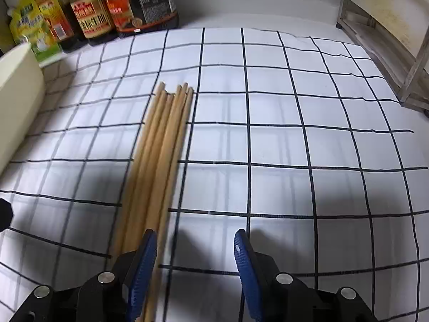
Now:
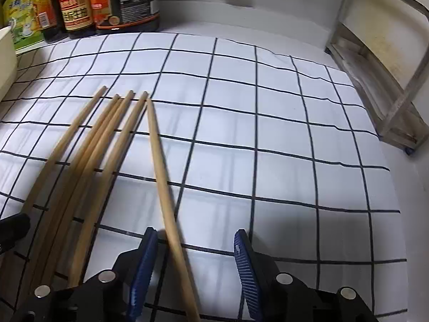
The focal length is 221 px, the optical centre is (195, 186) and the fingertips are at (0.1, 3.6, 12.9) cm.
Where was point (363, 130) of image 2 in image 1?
[387, 99]
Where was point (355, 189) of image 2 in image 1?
[389, 152]
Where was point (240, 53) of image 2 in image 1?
[267, 40]
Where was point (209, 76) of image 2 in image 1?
[246, 64]
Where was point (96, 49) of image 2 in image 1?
[126, 52]
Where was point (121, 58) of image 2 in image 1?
[156, 57]
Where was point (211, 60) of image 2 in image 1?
[243, 49]
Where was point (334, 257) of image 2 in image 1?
[382, 212]
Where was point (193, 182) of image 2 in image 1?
[257, 160]
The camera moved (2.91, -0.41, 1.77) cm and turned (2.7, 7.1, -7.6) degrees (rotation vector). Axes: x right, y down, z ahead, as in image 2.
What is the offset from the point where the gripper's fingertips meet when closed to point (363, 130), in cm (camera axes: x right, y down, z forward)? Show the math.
Same point in image 1: (387, 99)
Lens distortion: too large to triangulate
Depth ≈ 15.8 cm
Right of the camera ≈ 15.9 cm
Down from the camera ≈ -5.2 cm
Offset = (right, down, depth) - fingertips = (15.9, -5.2, 15.8) - (0.1, 3.6, 12.9) = (15.8, -8.8, 2.9) cm
Between the fingers? no
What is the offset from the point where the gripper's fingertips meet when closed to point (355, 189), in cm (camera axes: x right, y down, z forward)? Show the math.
Same point in image 1: (389, 152)
Lens distortion: too large to triangulate
Depth ≈ 13.6 cm
Right of the camera ≈ 12.3 cm
Down from the camera ≈ 0.2 cm
Offset = (right, down, depth) - fingertips = (12.3, 0.2, 13.6) - (0.1, 3.6, 12.9) = (12.2, -3.4, 0.7) cm
Between the fingers? no
